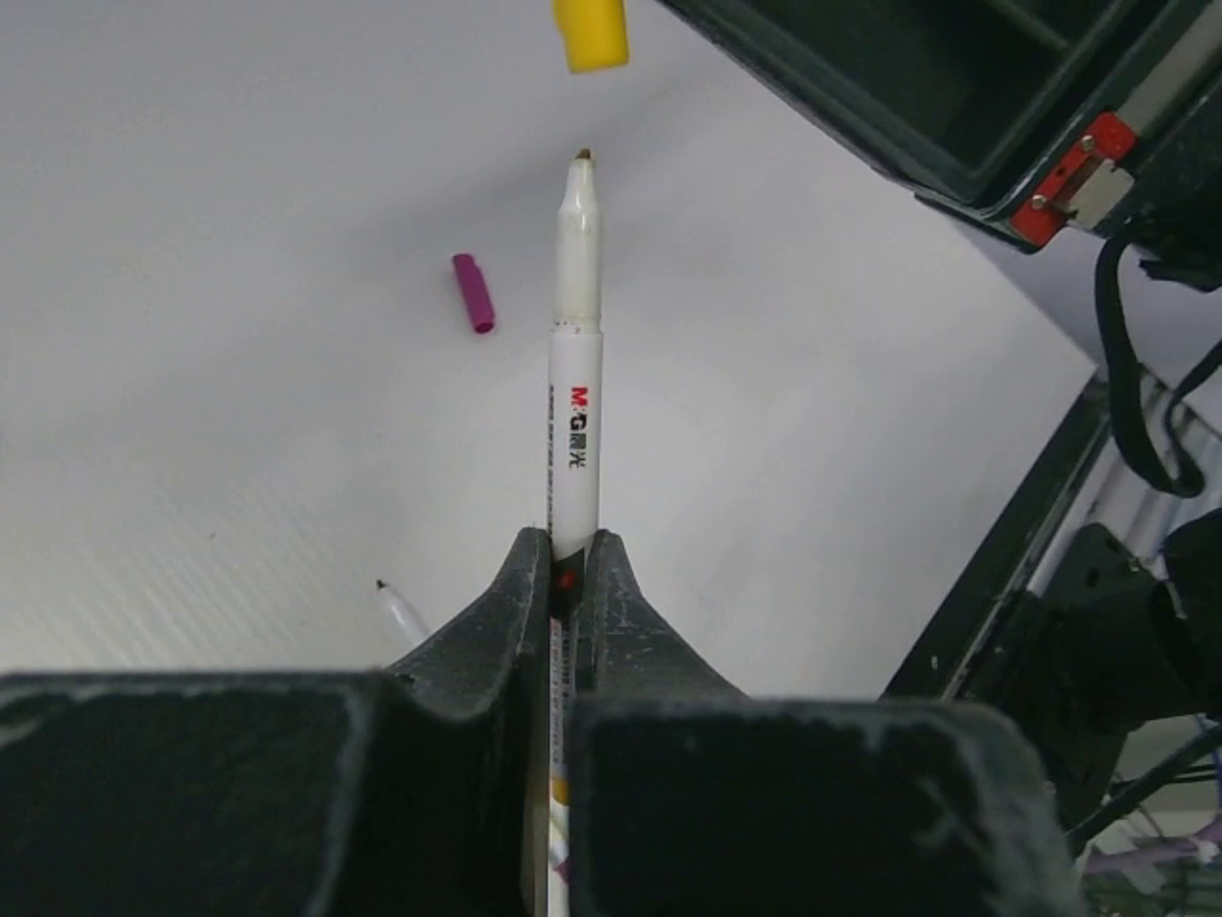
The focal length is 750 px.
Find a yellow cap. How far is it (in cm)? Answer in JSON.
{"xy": [592, 27], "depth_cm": 12.4}
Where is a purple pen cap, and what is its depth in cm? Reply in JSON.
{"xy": [468, 276], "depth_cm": 36.8}
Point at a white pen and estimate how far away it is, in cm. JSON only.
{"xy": [575, 354], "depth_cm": 13.0}
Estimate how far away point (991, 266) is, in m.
0.56
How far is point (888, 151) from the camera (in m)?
0.12
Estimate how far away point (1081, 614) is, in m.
0.39
